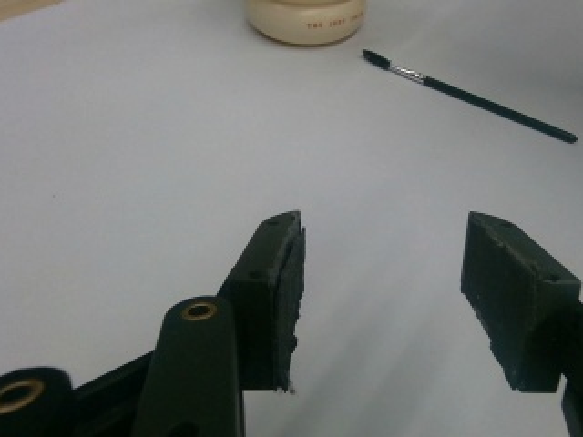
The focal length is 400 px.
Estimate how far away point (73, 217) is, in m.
0.204
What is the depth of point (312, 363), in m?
0.169
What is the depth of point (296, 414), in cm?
15.7
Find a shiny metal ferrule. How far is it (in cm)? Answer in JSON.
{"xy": [416, 77], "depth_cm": 30.3}
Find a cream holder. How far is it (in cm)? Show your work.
Position in the image: (297, 22)
Opposite edges: (250, 22), (361, 22)
Size in pixels = 361 - 250 = 111 px
True size ~ 8.9 cm
Depth = focal length * true size / size in pixels = 400 * 8.9 / 111 = 32.1 cm
